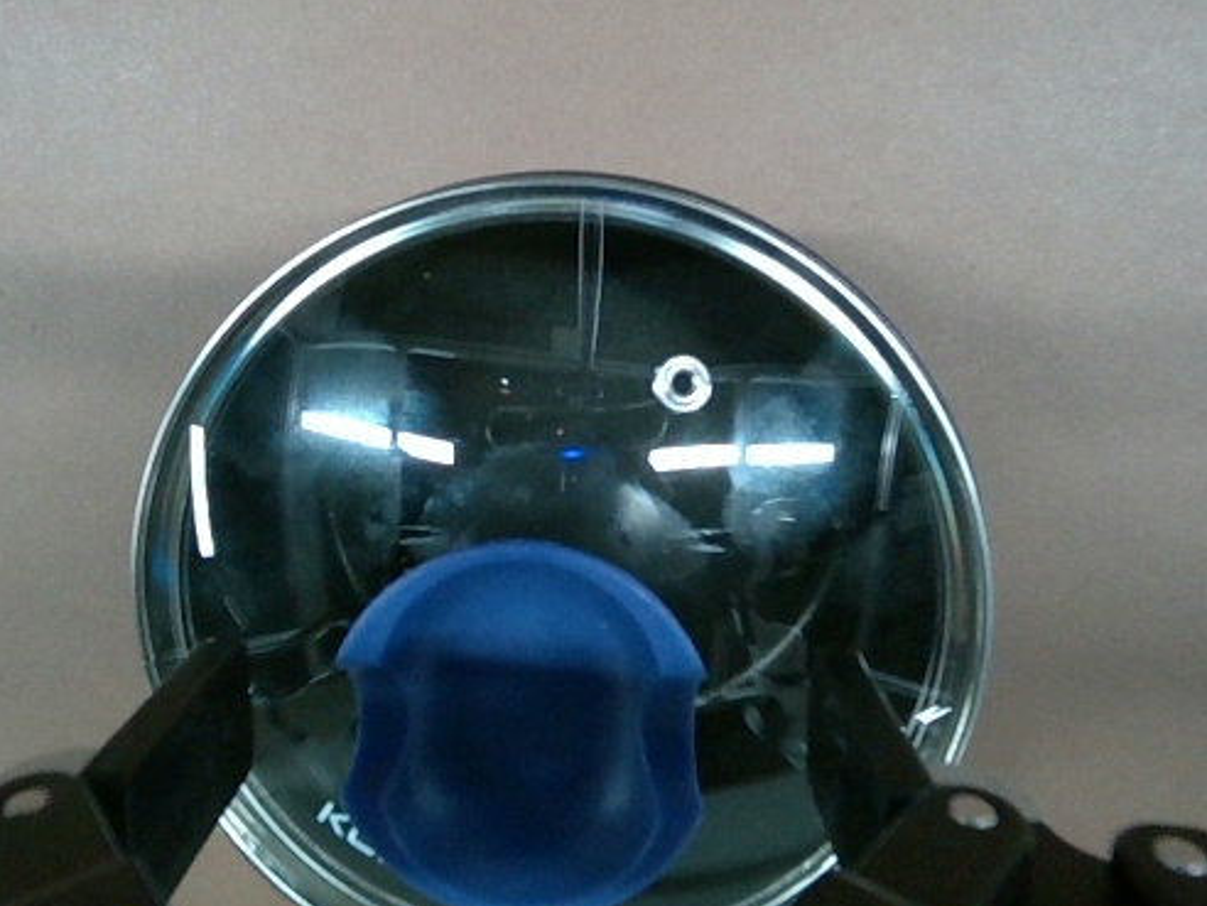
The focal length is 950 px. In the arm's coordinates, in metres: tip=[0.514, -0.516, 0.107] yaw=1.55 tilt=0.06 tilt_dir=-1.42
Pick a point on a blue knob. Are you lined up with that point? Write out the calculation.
Blue knob: at (521, 720)
Going straight down, the gripper lands at: (531, 704)
Gap right in the image ≈ 0.001 m
Gap up in the image ≈ 0.005 m
Image right, in the arm's axes = (cos(yaw), sin(yaw)) = (cos(1.55), sin(1.55)) = (0.021, 1.000)
Image up, in the arm's axes = (-sin(yaw), cos(yaw)) = (-1.000, 0.021)
Move = gap right × image right + gap up × image up = 0.001 × (0.021, 1.000) + 0.005 × (-1.000, 0.021) = (-0.005, 0.001) m
New position = tip + move = (0.514, -0.516) + (-0.005, 0.001) = (0.509, -0.515) m
Length of the move = √((-0.005)² + 0.001²) = 0.005 m
Lined up (within 0.02 m)? 0.005 < 0.02, so yes
